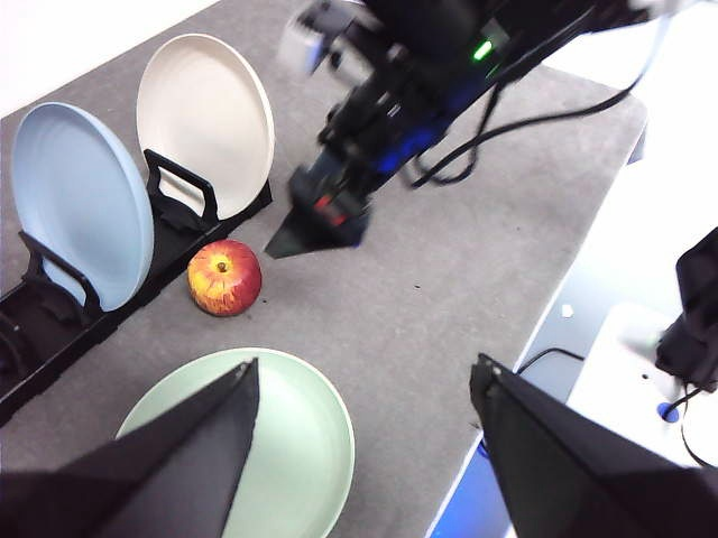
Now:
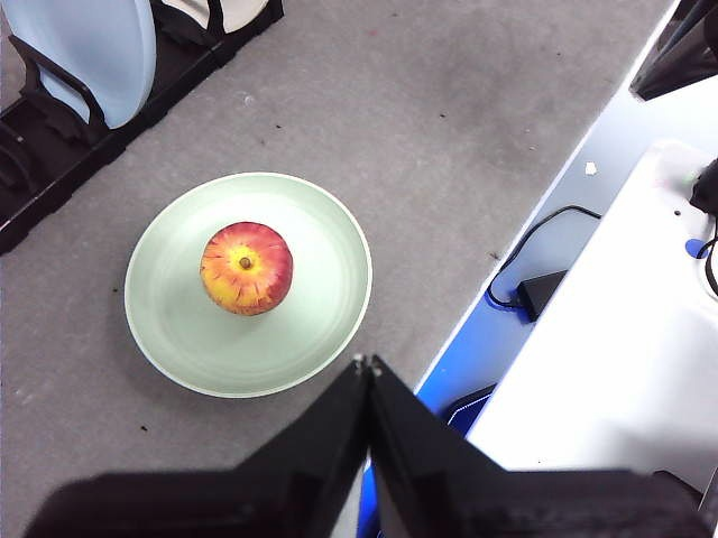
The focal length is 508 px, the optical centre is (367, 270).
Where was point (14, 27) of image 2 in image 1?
[24, 223]
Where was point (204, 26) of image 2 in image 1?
[200, 214]
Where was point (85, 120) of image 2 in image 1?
[81, 303]
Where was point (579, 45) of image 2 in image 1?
[535, 220]
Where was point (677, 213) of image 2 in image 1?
[644, 377]
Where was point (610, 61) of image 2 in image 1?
[565, 233]
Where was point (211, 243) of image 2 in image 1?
hidden
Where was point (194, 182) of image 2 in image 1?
[181, 358]
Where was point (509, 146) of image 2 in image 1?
[481, 314]
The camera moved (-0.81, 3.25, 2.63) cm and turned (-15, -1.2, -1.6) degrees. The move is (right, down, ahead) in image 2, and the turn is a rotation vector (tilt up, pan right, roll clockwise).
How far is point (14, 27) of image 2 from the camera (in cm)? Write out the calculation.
Match in image 1: (24, 223)
Lens distortion: small
With the camera's turn undone = (24, 223) rotated by (15, 1.2, 1.6) degrees = (22, 74)
Shift in y = 74 - 27 = 47 px
Pixels from centre = 74 - 270 = -196 px
Depth = (focal length * move down - pixels from centre * move ahead) / shift = (508 * 3.25 - (-196) * 2.63) / 47 = (1651 - (-515.48)) / 47 = 2166.48 / 47 = 46.1 cm
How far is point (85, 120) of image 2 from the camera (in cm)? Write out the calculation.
Match in image 1: (81, 303)
Lens distortion: small
With the camera's turn undone = (81, 303) rotated by (15, 1.2, 1.6) degrees = (91, 161)
Shift in y = 161 - 120 = 41 px
Pixels from centre = 161 - 270 = -109 px
Depth = (focal length * move down - pixels from centre * move ahead) / shift = (508 * 3.25 - (-109) * 2.63) / 41 = (1651 - (-286.67)) / 41 = 1937.67 / 41 = 47.3 cm
